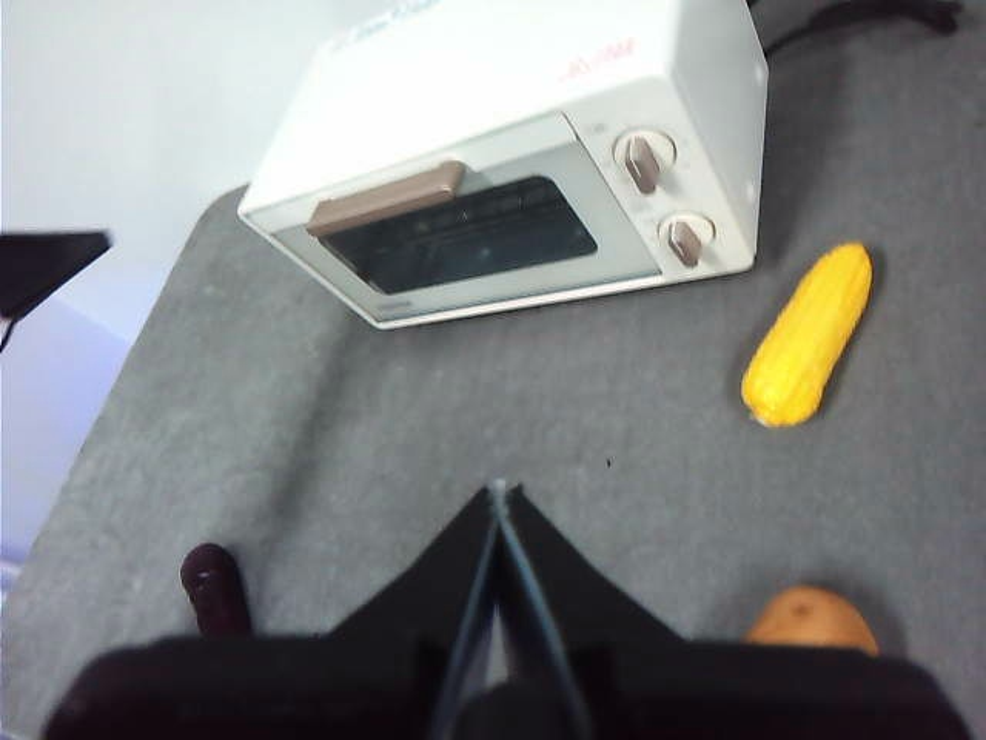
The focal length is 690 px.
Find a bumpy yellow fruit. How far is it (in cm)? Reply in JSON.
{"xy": [789, 370], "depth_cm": 41.8}
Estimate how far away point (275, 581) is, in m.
0.61
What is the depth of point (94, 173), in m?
1.11
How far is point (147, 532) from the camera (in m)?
0.75
